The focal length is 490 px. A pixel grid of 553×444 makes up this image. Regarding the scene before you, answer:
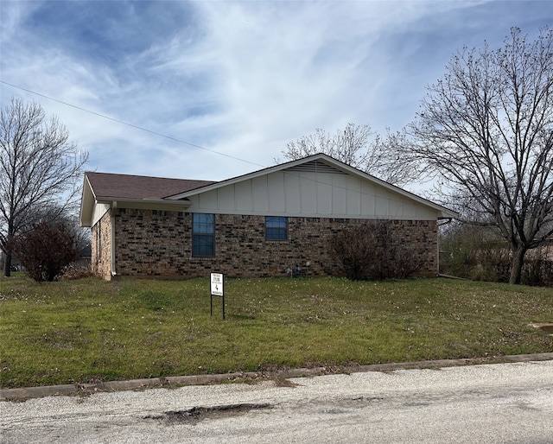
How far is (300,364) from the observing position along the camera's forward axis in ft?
23.2

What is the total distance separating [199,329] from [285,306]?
3.39 metres

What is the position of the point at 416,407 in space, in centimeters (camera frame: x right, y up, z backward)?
(155, -206, -541)

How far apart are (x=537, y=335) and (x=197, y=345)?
269 inches

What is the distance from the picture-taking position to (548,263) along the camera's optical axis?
69.5 feet

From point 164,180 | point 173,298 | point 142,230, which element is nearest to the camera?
point 173,298

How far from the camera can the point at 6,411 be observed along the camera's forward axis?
4969 millimetres

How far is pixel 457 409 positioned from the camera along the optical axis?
5316 millimetres

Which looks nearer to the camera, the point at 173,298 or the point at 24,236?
the point at 173,298

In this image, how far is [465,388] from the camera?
6270mm

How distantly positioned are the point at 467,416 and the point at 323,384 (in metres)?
1.83

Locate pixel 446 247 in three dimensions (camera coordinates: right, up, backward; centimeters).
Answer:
(969, -146, -2786)

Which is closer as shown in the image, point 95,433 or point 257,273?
point 95,433

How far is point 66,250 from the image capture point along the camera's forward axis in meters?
16.8

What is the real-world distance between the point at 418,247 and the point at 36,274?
1434 cm

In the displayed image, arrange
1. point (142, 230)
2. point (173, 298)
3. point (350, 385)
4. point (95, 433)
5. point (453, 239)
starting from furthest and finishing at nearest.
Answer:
1. point (453, 239)
2. point (142, 230)
3. point (173, 298)
4. point (350, 385)
5. point (95, 433)

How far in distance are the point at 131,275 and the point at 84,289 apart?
2.95 metres

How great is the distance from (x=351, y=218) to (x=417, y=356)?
1156 centimetres

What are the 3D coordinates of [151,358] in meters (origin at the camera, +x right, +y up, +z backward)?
(-1.74, -1.91, -6.80)

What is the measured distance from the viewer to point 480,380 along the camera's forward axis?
6.70m

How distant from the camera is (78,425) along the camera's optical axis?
15.3 feet

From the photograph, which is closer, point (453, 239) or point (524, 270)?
point (524, 270)

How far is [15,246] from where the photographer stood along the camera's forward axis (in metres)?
17.1
